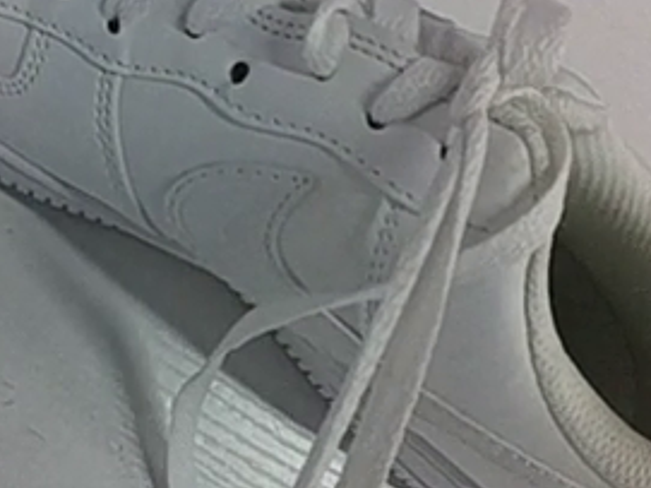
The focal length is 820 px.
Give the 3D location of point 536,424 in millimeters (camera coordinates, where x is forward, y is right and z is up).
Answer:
(144, 39, -33)

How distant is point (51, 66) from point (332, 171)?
0.061 metres

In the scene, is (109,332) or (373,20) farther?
(109,332)

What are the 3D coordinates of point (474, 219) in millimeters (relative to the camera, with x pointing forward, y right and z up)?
(126, 23, 4)

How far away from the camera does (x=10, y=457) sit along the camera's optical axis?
196 millimetres

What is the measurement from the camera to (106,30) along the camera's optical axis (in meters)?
0.146

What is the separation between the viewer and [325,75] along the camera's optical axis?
13.4cm

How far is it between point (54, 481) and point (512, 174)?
14.4 centimetres

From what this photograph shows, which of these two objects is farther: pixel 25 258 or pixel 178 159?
pixel 25 258

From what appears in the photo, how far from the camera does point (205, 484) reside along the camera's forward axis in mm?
213

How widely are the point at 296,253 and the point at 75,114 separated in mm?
52

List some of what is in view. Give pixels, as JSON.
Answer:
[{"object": "laces", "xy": [409, 313]}]

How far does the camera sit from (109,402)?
0.208 metres

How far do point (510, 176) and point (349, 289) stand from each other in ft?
0.123

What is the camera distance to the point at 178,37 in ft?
0.463

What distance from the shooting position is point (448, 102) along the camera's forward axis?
129mm

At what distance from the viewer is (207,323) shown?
0.219 metres

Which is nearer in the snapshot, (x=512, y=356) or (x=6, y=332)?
(x=512, y=356)
